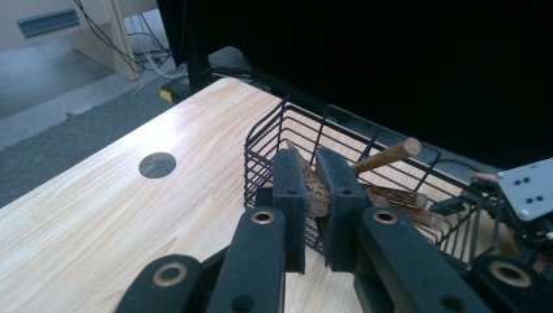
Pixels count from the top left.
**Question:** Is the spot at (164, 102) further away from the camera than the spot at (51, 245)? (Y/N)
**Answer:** Y

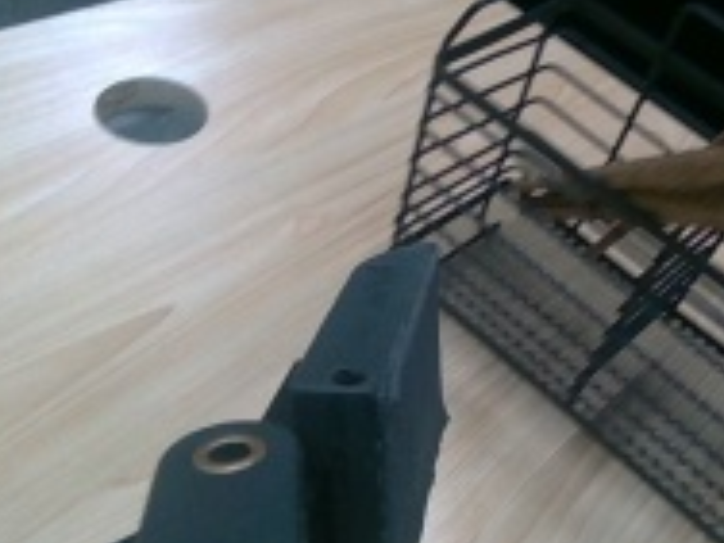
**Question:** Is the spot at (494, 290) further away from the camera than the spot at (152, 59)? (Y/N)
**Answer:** N

